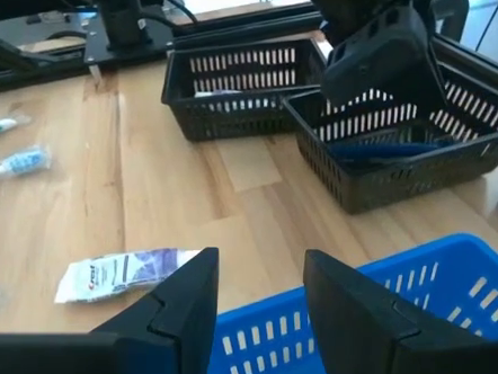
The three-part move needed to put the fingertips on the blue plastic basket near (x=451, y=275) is 101 mm to the right, 46 mm down and 65 mm forward.
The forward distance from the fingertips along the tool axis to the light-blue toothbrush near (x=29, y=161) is 245 mm.
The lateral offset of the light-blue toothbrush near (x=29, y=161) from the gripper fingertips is 208 mm to the left.
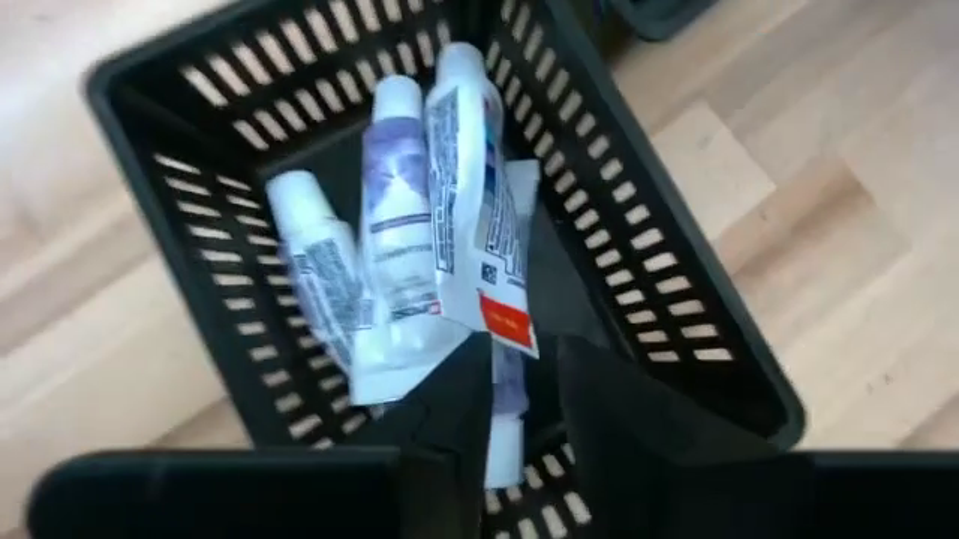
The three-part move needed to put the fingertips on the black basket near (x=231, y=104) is 81 mm to the left, 54 mm up and 47 mm forward.
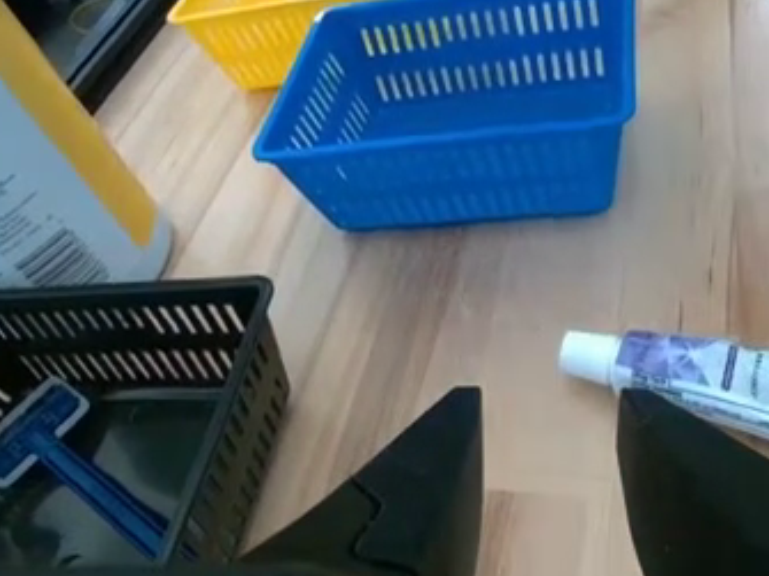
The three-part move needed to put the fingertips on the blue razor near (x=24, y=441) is 188 mm to the left, 93 mm down and 151 mm forward.
